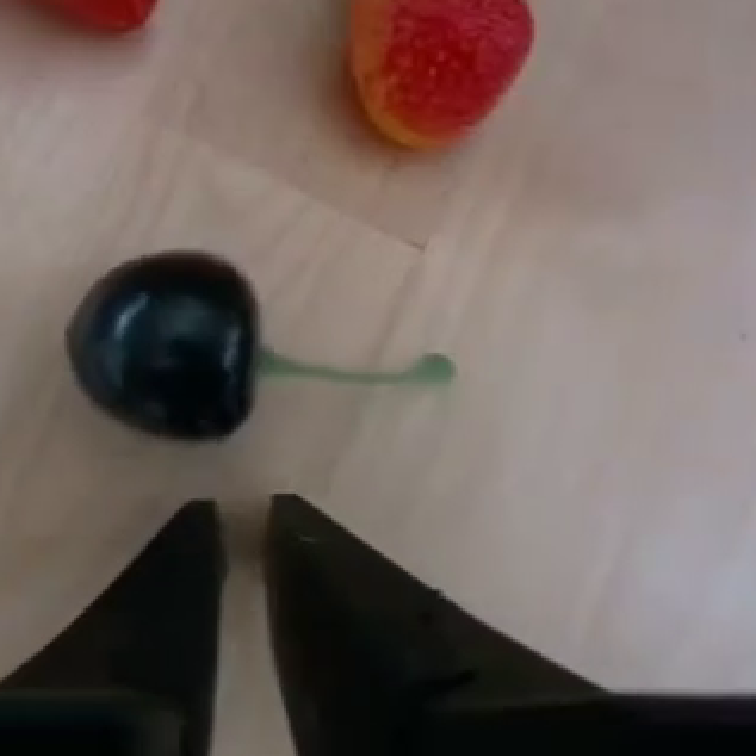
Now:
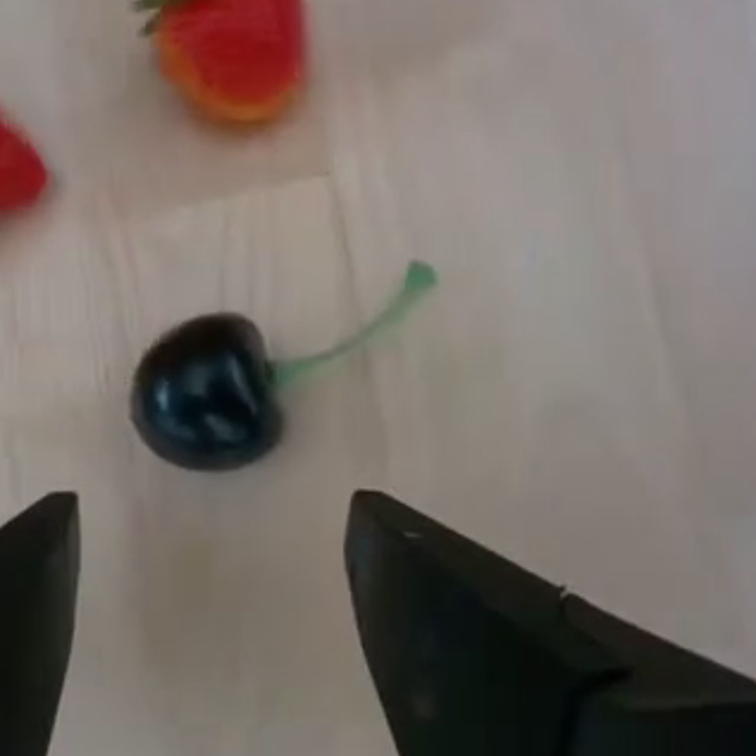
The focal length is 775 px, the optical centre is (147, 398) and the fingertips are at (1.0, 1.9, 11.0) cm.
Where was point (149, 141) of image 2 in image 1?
[269, 78]
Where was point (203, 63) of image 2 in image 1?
[401, 41]
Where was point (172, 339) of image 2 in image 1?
[179, 258]
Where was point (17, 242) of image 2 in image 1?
[61, 65]
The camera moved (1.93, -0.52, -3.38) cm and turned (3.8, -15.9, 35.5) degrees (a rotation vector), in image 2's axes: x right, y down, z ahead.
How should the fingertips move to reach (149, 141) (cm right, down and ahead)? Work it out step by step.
Same point in image 1: (269, 78)
Lens distortion: small
Corrected for the turn = (269, 78) rotated by (-3.8, 15.9, -35.5) degrees = (278, 44)
Parallax in x = 278 − 149 = 129 px
Pixels from centre = 278 − 147 = 131 px
Depth = (focal length × move right − pixels from centre × move ahead) ÷ parallax = (775 × 1.93 − 131 × (-3.38)) ÷ 129 = (1495.75 − (-442.78)) ÷ 129 = 1938.53 ÷ 129 = 15.0 cm
Right of the camera = (x − centre x) × depth ÷ focal length = (149 − 147) × 15.0 ÷ 775 = 0.0 cm
Down from the camera = (y − centre y) × depth ÷ focal length = (141 − 398) × 15.0 ÷ 775 = -5.0 cm
From the fingertips = (right, down, depth) − fingertips = (0.0, -5.0, 15.0) − (1.0, 1.9, 11.0) = (-1.0, -6.9, 4.0) cm
Between the fingers? no
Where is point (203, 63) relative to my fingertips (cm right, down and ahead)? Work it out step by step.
Same point in image 1: (401, 41)
Lens distortion: small
Corrected for the turn = (401, 41) rotated by (-3.8, 15.9, -35.5) degrees = (369, -81)
Parallax in x = 369 − 203 = 166 px
Pixels from centre = 369 − 147 = 222 px
Depth = (focal length × move right − pixels from centre × move ahead) ÷ parallax = (775 × 1.93 − 222 × (-3.38)) ÷ 166 = (1495.75 − (-750.36)) ÷ 166 = 2246.11 ÷ 166 = 13.5 cm
Right of the camera = (x − centre x) × depth ÷ focal length = (203 − 147) × 13.5 ÷ 775 = 1.0 cm
Down from the camera = (y − centre y) × depth ÷ focal length = (63 − 398) × 13.5 ÷ 775 = -5.8 cm
From the fingertips = (right, down, depth) − fingertips = (1.0, -5.8, 13.5) − (1.0, 1.9, 11.0) = (0.0, -7.7, 2.5) cm
Between the fingers? no
